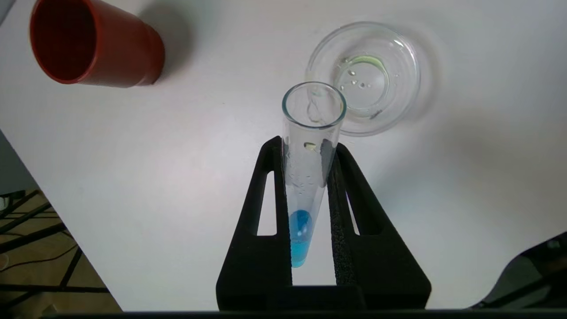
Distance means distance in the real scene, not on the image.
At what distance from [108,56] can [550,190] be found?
0.389 metres

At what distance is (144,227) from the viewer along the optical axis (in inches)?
14.43

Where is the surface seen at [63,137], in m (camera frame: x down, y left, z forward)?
(-0.027, 0.298, 0.388)

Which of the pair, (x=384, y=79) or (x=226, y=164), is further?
(x=226, y=164)

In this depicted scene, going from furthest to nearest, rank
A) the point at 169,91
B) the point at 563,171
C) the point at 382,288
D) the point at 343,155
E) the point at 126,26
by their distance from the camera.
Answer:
the point at 169,91 > the point at 126,26 > the point at 563,171 > the point at 343,155 > the point at 382,288

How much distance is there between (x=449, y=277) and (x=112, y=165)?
403 mm

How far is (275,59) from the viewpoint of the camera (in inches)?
11.31

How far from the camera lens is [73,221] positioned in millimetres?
405

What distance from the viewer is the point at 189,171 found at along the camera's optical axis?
33.4cm

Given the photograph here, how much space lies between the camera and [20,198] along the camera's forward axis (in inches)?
57.20

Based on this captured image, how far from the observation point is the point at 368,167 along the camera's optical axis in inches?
10.76

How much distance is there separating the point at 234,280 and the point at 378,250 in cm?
3.9

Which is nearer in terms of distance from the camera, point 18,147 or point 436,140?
point 436,140

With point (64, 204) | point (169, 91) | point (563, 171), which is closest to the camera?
point (563, 171)

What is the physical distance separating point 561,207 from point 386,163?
139mm

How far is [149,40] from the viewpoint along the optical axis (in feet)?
0.966

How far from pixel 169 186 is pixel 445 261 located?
306 millimetres

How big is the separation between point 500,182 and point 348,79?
158mm

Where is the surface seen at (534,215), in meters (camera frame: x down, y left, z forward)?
(0.049, -0.213, 0.237)

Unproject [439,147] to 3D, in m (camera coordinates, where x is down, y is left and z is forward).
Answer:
(-0.009, -0.141, 0.252)

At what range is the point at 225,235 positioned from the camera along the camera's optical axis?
331 mm

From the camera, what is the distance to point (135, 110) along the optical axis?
1.136ft
